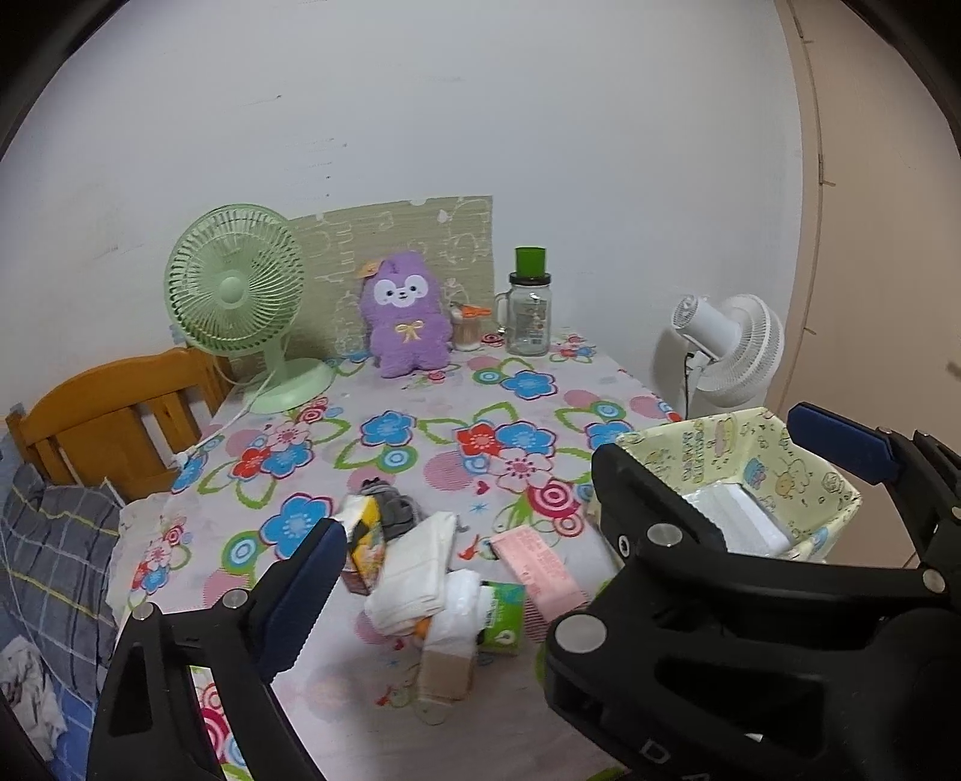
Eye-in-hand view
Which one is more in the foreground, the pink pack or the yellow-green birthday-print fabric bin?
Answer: pink pack
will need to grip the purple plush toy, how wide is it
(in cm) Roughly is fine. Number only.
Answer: 13
